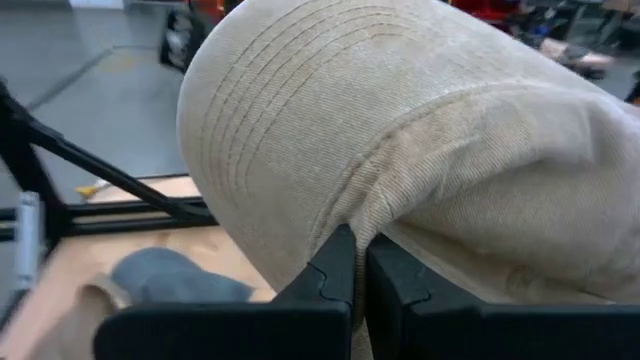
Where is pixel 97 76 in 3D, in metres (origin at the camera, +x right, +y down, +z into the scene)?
(-2.427, -1.142, 3.455)

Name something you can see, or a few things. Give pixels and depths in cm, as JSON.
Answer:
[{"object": "crown", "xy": [470, 150], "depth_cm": 10.0}]

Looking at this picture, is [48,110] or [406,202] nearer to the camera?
[406,202]

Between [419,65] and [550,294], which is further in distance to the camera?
[550,294]

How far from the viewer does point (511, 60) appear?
11.6 centimetres

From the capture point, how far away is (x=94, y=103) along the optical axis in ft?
9.666

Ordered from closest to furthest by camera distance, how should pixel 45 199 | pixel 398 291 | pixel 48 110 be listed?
pixel 398 291
pixel 45 199
pixel 48 110

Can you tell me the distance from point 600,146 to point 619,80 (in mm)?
5522

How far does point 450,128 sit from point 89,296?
44.6 cm

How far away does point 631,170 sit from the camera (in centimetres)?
11.8

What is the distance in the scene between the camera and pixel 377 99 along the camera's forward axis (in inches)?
4.09

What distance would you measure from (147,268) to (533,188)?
52.5 cm

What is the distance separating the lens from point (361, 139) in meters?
0.099

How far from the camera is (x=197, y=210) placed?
0.625 m

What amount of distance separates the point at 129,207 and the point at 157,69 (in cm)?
374.2

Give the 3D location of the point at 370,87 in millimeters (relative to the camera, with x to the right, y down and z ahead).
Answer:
(16, -31, 106)

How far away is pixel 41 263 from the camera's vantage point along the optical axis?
21.15 inches

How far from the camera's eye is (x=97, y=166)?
0.519 meters
